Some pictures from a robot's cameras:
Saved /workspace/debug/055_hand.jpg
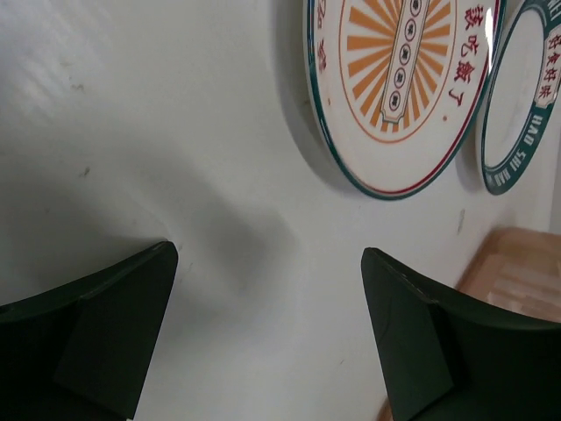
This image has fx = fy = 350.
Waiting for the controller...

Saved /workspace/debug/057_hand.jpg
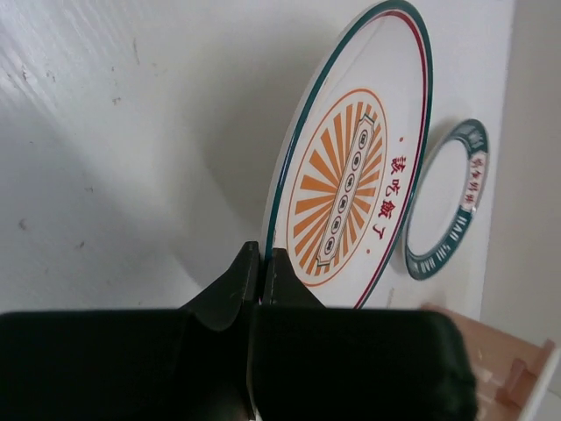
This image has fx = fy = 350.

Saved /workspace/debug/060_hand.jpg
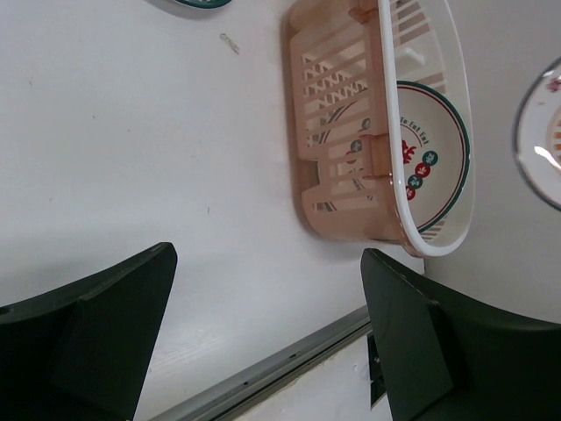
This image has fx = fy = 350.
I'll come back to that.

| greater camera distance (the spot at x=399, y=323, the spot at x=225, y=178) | the spot at x=225, y=178 |
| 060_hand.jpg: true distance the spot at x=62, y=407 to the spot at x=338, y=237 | 40.1 centimeters |
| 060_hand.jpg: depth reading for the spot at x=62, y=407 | 7.8 centimeters |
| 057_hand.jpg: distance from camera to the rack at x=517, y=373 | 37.9 centimeters |
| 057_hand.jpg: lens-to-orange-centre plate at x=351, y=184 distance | 21.7 centimeters |
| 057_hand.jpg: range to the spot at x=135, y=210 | 17.9 centimeters |
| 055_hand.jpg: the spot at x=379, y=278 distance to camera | 12.2 centimeters |
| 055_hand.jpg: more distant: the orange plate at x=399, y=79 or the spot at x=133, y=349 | the orange plate at x=399, y=79 |
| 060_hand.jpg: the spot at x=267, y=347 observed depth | 41.8 centimeters |
